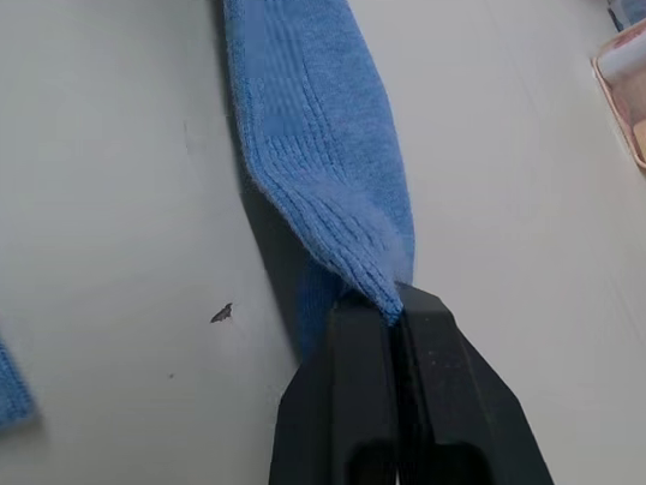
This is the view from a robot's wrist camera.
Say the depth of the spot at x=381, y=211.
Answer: 13.4 centimeters
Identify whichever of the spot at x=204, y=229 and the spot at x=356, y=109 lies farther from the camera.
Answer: the spot at x=356, y=109
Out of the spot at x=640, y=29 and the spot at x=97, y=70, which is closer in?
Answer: the spot at x=97, y=70
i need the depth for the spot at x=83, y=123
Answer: 11.1 centimeters
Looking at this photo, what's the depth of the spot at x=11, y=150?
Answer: 10.0 centimeters
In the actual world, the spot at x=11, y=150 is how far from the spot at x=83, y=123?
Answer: 1.7 centimeters
